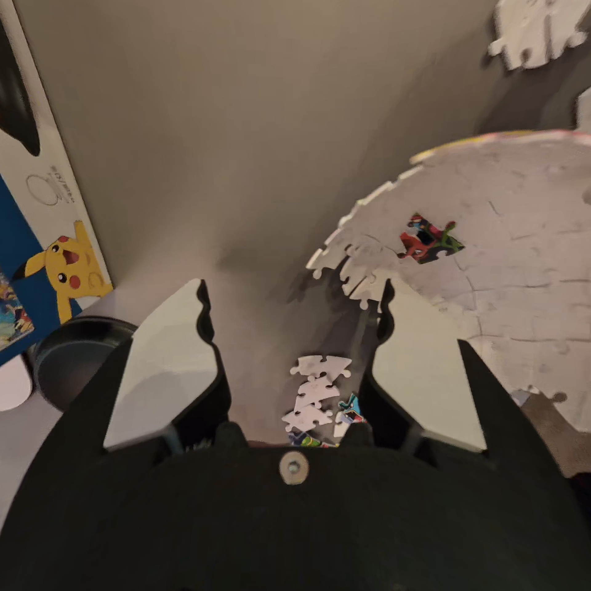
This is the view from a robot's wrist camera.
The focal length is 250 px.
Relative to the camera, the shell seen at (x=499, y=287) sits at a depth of 5 inches.
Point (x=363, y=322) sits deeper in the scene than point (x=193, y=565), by 6 inches.
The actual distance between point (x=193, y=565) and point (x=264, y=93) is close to 6 inches.
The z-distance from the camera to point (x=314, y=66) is 5 inches.
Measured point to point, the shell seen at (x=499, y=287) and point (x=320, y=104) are 5 inches apart.
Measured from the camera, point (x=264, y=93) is 5 inches away.
